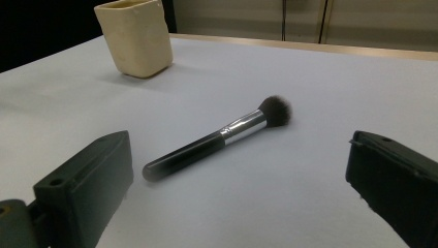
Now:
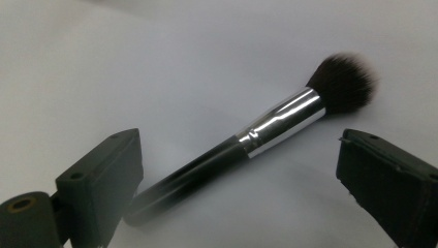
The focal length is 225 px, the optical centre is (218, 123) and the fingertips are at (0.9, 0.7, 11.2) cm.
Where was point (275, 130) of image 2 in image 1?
[240, 129]
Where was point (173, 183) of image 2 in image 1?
[175, 156]
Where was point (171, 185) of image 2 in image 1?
[174, 157]
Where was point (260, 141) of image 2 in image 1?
[232, 134]
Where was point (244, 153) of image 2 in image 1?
[223, 140]
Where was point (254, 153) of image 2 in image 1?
[228, 141]
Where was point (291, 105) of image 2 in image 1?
[249, 116]
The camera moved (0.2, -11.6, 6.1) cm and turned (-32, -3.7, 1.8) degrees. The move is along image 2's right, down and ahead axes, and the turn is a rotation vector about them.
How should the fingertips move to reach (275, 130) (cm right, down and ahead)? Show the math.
Same point in image 1: (240, 129)
Lens distortion: small
Corrected for the turn = (240, 129) rotated by (32, 3.7, -1.8) degrees = (258, -11)
Parallax in y = -11 - 130 = -141 px
Pixels from centre = -11 - 123 = -134 px
Depth = (focal length * move down - pixels from centre * move ahead) / parallax = (225 * (-11.6) - (-134) * 6.1) / (-141) = (-2610 - (-817.4)) / (-141) = -1792.6 / (-141) = 12.7 cm
Right of the camera = (x - centre x) * depth / focal length = (275 - 218) * 12.7 / 225 = 3.2 cm
Down from the camera = (y - centre y) * depth / focal length = (130 - 123) * 12.7 / 225 = 0.4 cm
Offset = (right, down, depth) - fingertips = (3.2, 0.4, 12.7) - (0.9, 0.7, 11.2) = (2.3, -0.3, 1.5) cm
Between the fingers? maybe
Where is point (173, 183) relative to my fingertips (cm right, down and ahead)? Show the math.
Same point in image 1: (175, 156)
Lens distortion: small
Corrected for the turn = (175, 156) rotated by (32, 3.7, -1.8) degrees = (187, 26)
Parallax in y = 26 - 183 = -157 px
Pixels from centre = 26 - 123 = -97 px
Depth = (focal length * move down - pixels from centre * move ahead) / parallax = (225 * (-11.6) - (-97) * 6.1) / (-157) = (-2610 - (-591.7)) / (-157) = -2018.3 / (-157) = 12.9 cm
Right of the camera = (x - centre x) * depth / focal length = (173 - 218) * 12.9 / 225 = -2.6 cm
Down from the camera = (y - centre y) * depth / focal length = (183 - 123) * 12.9 / 225 = 3.4 cm
Offset = (right, down, depth) - fingertips = (-2.6, 3.4, 12.9) - (0.9, 0.7, 11.2) = (-3.5, 2.7, 1.7) cm
Between the fingers? no
